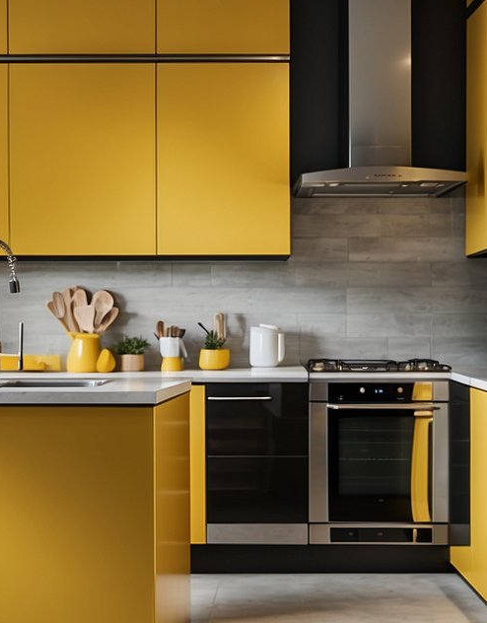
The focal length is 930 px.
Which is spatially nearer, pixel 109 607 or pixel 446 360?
pixel 109 607

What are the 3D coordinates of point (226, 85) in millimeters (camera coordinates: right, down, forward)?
(-80, -1018, 4235)

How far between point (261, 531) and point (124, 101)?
2013 mm

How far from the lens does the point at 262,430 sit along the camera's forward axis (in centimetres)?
404

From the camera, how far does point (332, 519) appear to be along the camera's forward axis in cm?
408

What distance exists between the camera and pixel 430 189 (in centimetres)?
442

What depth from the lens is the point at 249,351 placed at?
4.51 m

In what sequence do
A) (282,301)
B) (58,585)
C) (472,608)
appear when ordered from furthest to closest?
(282,301) → (472,608) → (58,585)

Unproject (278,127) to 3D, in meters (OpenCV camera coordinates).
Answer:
(0.16, -0.83, 4.24)

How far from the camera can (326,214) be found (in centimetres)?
460

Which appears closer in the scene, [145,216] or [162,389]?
[162,389]

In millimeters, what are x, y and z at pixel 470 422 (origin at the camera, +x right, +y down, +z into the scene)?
(926, 455, 3870)

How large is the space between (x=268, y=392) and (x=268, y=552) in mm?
738

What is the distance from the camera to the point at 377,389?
406cm

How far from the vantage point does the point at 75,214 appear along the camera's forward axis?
4.19 metres

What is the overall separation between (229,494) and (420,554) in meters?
0.92

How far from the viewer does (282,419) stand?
13.3 ft

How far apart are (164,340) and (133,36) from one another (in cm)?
139

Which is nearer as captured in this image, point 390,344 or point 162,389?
point 162,389

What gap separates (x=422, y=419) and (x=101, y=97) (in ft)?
6.62

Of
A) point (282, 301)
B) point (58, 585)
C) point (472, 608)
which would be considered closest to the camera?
point (58, 585)

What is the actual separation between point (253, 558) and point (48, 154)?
80.2 inches

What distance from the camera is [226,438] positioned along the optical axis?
4.04 meters
